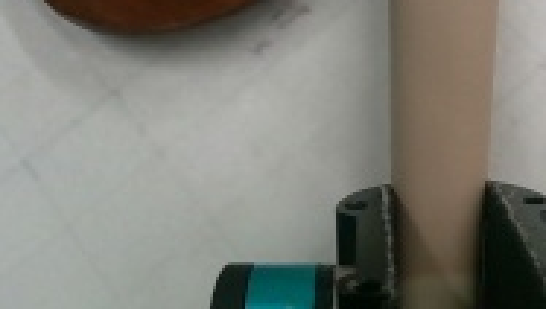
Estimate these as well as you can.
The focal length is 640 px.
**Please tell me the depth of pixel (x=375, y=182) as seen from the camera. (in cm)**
12

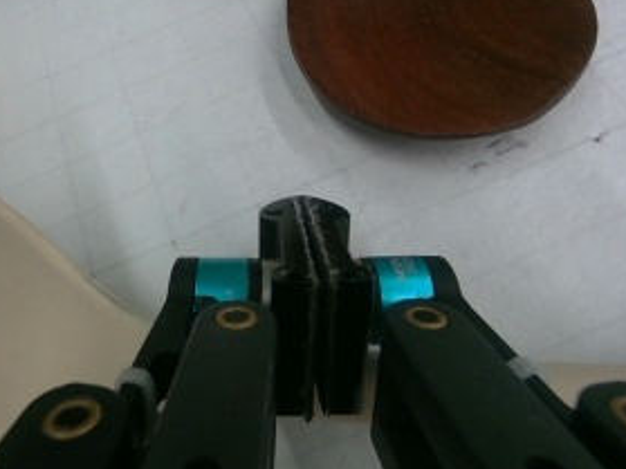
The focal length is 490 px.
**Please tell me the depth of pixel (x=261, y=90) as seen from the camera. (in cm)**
14

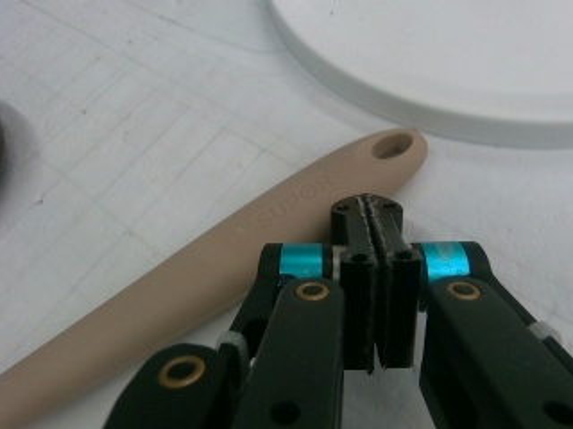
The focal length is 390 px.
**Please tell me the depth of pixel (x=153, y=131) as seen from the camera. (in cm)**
15

